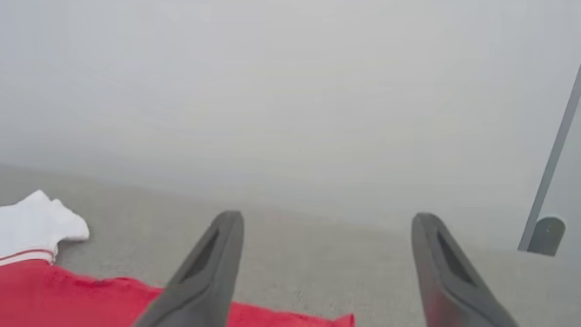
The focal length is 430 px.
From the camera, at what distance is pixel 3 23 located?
704 mm

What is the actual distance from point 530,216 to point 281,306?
0.436 m

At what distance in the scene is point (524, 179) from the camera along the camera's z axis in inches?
22.34

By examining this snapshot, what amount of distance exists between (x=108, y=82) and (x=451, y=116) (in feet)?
1.710

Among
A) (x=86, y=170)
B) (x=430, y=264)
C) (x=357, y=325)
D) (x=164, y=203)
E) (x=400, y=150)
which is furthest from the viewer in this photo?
(x=86, y=170)

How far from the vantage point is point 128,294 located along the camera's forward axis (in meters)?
0.343

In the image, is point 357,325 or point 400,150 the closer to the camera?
point 357,325

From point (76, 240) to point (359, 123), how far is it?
0.376 metres

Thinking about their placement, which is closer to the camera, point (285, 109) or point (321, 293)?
point (321, 293)

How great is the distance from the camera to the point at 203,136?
2.261 feet

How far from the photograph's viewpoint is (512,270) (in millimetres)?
386

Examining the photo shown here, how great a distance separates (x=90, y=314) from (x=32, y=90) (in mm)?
558

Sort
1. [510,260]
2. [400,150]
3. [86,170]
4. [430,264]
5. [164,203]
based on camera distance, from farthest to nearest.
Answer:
1. [86,170]
2. [400,150]
3. [164,203]
4. [510,260]
5. [430,264]

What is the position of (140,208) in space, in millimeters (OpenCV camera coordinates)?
(-162, 49, 474)

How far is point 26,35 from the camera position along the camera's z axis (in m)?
0.702

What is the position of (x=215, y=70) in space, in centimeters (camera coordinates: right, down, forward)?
(-10.7, -13.5, 63.2)

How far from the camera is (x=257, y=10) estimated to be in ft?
1.885

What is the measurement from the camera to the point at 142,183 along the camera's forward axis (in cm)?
77.1

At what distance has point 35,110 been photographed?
770 millimetres

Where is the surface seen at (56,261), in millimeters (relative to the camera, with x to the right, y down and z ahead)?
(-207, 87, 387)

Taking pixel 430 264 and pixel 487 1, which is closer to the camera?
pixel 430 264

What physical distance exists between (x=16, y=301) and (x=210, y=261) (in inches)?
13.09

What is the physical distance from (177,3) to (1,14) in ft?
1.025
